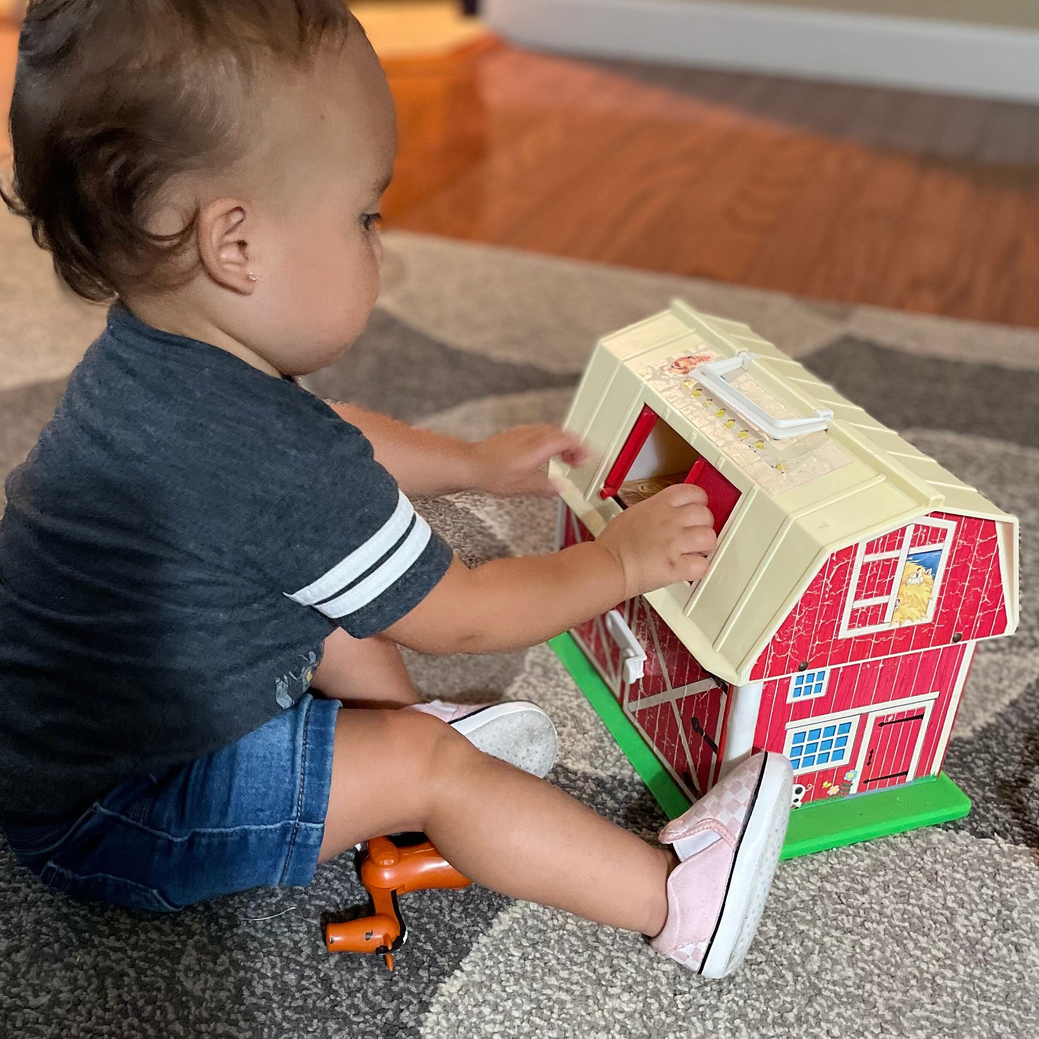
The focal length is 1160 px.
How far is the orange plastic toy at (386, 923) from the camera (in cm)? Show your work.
Edge pixels: (431, 841), (330, 951)
Physical size ≈ 8.9 cm
Apparent size = √((431 - 330)² + (951 - 841)²) = 149 px
Depth = focal length × physical size / apparent size = 1160 × 8.9 / 149 = 69.3 cm
